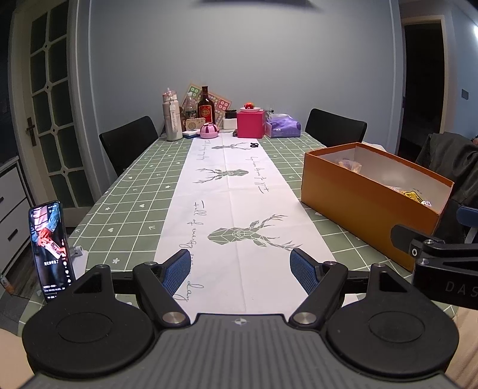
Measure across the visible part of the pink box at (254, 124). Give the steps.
True size ≈ 12.6 cm
Edges: (237, 124), (265, 124)
Size in the image = 265 − 237 = 28 px
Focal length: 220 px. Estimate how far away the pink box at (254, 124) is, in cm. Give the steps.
Distance from the camera = focal length × true size ÷ size in the image = 220 × 12.6 ÷ 28 = 99.0 cm
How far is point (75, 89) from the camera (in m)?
0.991
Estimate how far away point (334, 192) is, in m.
0.396
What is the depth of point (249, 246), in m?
0.368
